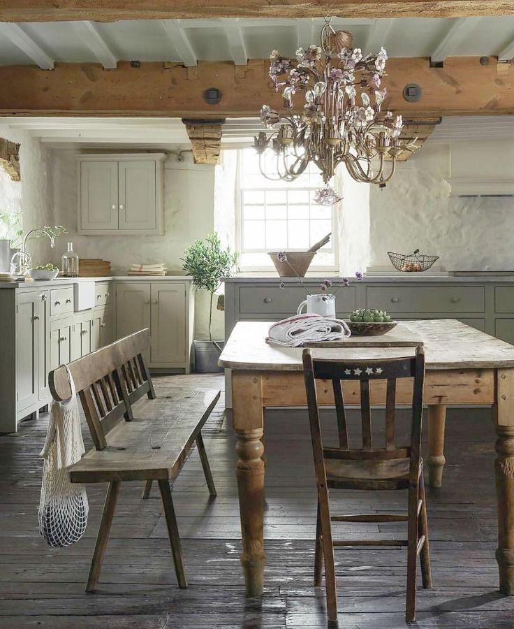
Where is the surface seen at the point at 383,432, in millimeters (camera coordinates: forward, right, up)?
(4773, 910, -849)

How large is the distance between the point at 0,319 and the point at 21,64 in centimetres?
210

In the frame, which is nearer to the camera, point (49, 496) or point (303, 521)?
point (49, 496)

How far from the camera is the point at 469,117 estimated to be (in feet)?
19.9

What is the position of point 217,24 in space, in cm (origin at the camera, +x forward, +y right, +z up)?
(433, -26, 190)

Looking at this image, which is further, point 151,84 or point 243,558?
point 151,84

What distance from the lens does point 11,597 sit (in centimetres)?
240

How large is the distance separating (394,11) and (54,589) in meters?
3.21

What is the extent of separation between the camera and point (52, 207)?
26.5 ft

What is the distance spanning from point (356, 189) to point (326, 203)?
4156 millimetres

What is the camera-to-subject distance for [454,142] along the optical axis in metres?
6.49

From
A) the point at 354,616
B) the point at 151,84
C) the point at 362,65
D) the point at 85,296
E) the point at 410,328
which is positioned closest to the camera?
the point at 354,616

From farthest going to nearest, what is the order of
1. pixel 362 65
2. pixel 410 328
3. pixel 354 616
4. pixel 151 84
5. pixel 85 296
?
pixel 85 296 → pixel 151 84 → pixel 410 328 → pixel 362 65 → pixel 354 616

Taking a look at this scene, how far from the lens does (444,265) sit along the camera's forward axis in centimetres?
675

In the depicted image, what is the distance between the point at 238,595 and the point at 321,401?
2.53 ft

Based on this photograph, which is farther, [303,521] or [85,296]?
[85,296]

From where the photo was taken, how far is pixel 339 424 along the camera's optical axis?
234 cm

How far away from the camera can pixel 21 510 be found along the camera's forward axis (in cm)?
327

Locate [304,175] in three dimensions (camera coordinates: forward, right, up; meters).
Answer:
(8.31, 0.59, 1.74)

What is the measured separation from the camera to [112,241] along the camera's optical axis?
26.8ft

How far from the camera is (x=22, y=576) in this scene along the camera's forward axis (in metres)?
2.57

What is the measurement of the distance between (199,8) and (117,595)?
9.49 feet

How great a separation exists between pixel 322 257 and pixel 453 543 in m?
5.65
